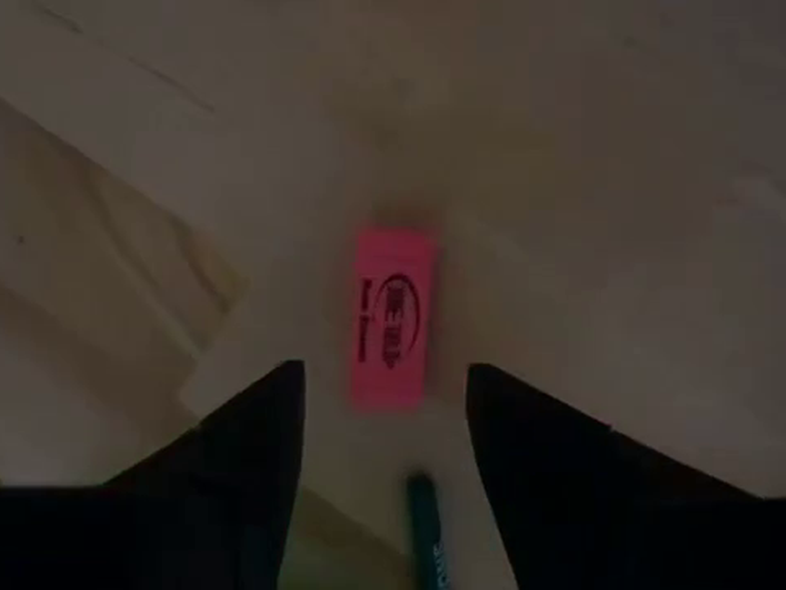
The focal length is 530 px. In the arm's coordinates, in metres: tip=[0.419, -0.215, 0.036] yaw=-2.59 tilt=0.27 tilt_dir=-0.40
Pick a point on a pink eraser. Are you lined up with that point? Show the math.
Pink eraser: at (393, 320)
Going straight down, the gripper lands at: (407, 352)
Gap right in the image ≈ -0.004 m
Gap up in the image ≈ 0.009 m
Image right, in the arm's axes = (cos(yaw), sin(yaw)) = (cos(-2.59), sin(-2.59)) = (-0.852, -0.524)
Image up, in the arm's axes = (-sin(yaw), cos(yaw)) = (0.524, -0.852)
Move = gap right × image right + gap up × image up = -0.004 × (-0.852, -0.524) + 0.009 × (0.524, -0.852) = (0.008, -0.006) m
Target = tip + move = (0.419, -0.215) + (0.008, -0.006) = (0.427, -0.221) m
Length of the move = √(0.008² + (-0.006)²) = 0.010 m
Lined up (within 0.02 m)? 0.010 < 0.02, so yes
